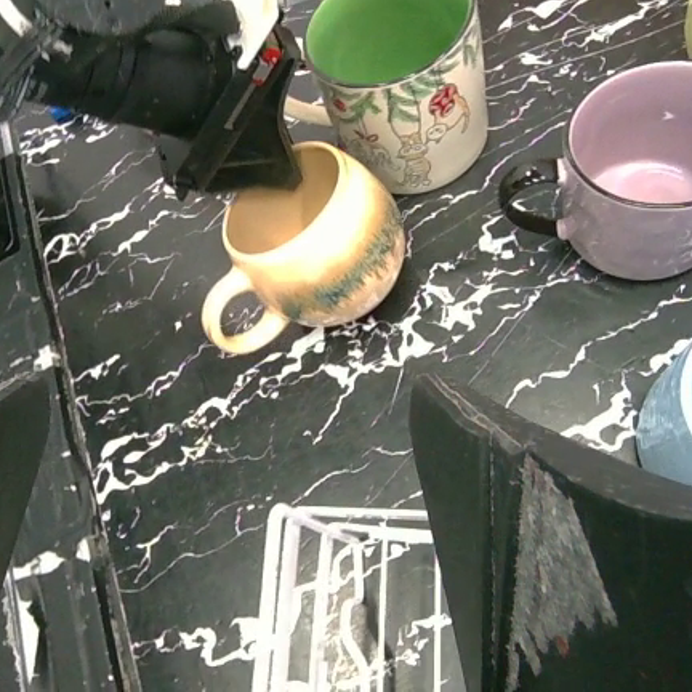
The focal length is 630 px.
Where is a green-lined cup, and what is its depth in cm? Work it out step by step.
Location: (393, 20)
Edge pixels: (317, 86), (484, 68)
Apparent size = √((484 - 317)² + (86 - 68)²) = 168 px
True size ≈ 10.1 cm
Distance from the camera = focal length × true size / apparent size = 630 × 10.1 / 168 = 37.9 cm
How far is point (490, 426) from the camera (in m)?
0.105
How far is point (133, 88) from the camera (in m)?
0.284
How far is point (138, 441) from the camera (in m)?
0.443
